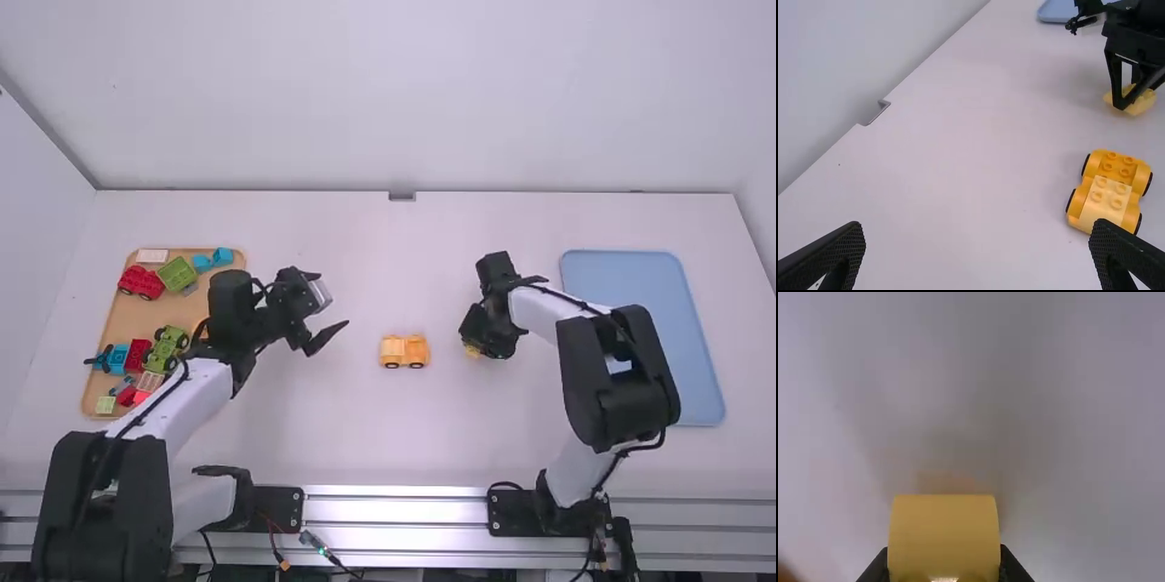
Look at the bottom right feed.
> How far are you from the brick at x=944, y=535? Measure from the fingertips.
About 0.9 in
